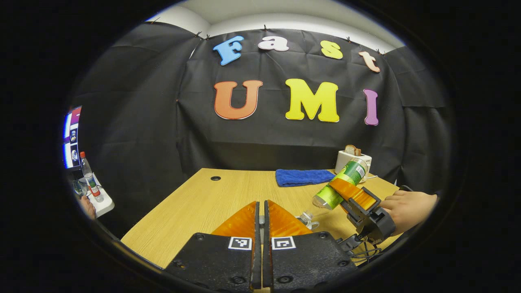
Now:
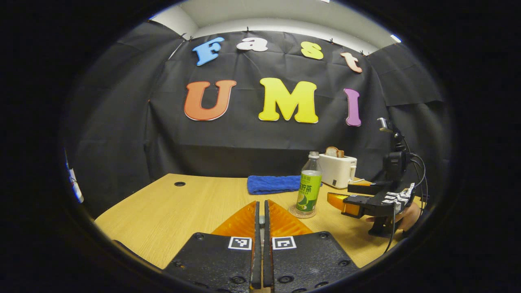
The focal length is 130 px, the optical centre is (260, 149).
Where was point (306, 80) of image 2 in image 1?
[328, 81]
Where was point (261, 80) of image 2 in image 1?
[286, 81]
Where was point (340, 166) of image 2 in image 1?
[357, 164]
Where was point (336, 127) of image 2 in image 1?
[356, 126]
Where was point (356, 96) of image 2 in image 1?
[374, 97]
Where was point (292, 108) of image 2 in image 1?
[316, 108]
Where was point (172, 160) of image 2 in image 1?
[205, 156]
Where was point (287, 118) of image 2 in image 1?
[311, 117]
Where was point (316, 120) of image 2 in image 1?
[337, 119]
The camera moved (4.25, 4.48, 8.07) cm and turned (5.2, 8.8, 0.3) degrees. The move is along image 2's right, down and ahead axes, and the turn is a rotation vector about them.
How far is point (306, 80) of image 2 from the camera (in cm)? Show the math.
Match in image 1: (328, 81)
Lens distortion: too large to triangulate
Depth by eye ≈ 66.8 cm
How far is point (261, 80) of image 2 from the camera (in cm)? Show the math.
Match in image 1: (286, 81)
Lens distortion: too large to triangulate
Depth by eye ≈ 66.3 cm
